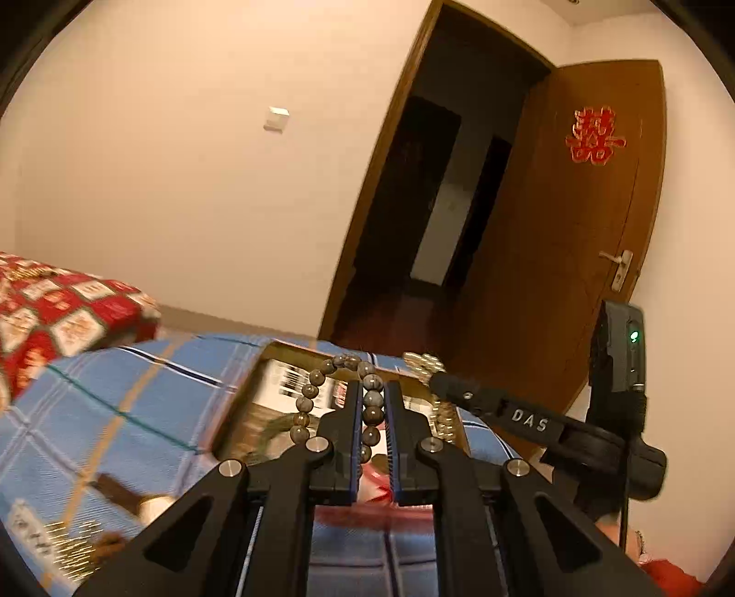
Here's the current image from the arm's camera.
Now find how far the surface at (421, 287) is from the surface at (380, 168). Measure in feet.
Answer:
7 ft
What is the depth value of the surface at (360, 223), in feet?
Answer:
4 ft
depth from camera for the surface at (421, 287)
Measure in feet.
Answer:
11 ft
I want to know how far the surface at (417, 337) is from the camera. Measure in feet.
Answer:
7 ft
Estimate the true distance between the surface at (330, 288) and the surface at (271, 262). Measure in feet.
Answer:
1 ft
Of the surface at (380, 168) and the surface at (330, 288), which is a longer way from the camera?
Answer:
the surface at (330, 288)
